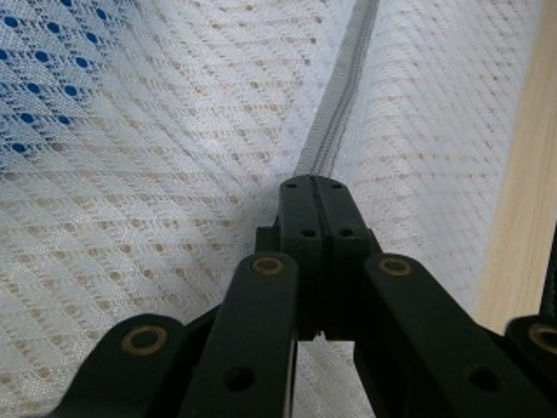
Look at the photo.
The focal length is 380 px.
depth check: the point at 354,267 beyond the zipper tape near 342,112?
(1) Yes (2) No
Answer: (2)
